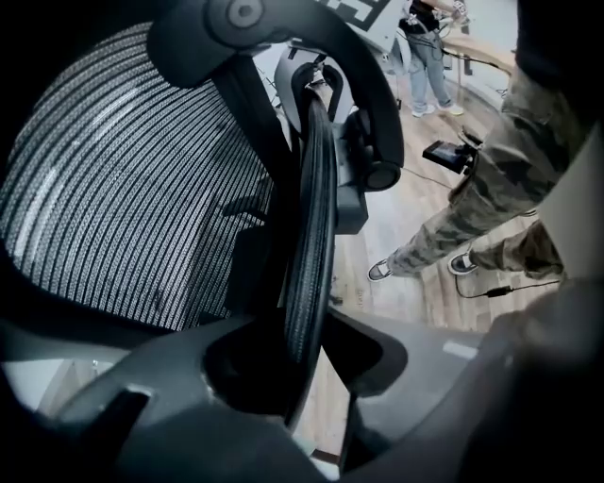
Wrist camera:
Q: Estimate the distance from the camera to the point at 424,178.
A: 854 mm
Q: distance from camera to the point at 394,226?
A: 893 mm
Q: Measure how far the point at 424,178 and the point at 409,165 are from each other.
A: 182 mm
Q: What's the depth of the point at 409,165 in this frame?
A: 945 mm
